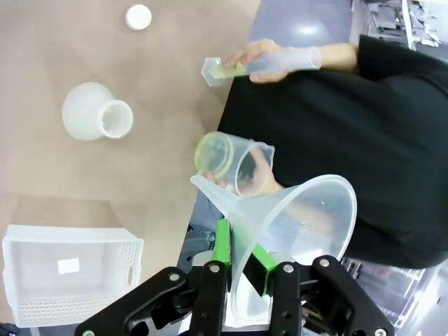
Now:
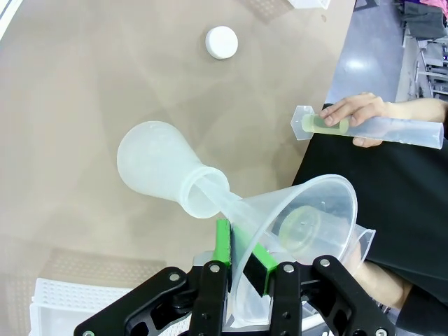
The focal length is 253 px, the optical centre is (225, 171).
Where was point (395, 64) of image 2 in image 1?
[344, 27]
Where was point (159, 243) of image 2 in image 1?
[104, 184]
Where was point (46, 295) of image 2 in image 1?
[16, 234]
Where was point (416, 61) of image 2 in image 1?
[367, 24]
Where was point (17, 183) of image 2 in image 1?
out of view
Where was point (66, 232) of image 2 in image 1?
[29, 179]
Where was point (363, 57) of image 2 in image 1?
[308, 22]
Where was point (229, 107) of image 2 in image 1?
[150, 66]
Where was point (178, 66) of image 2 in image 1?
[105, 39]
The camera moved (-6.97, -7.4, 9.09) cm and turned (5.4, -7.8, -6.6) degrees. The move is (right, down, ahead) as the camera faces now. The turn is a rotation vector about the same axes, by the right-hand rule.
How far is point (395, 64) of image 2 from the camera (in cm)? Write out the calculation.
Same point in image 1: (344, 27)
Lens distortion: too large to triangulate
Depth ≈ 280.8 cm
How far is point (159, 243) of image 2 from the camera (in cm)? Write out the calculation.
Same point in image 1: (104, 184)
Lens distortion: too large to triangulate
Depth ≈ 40.0 cm
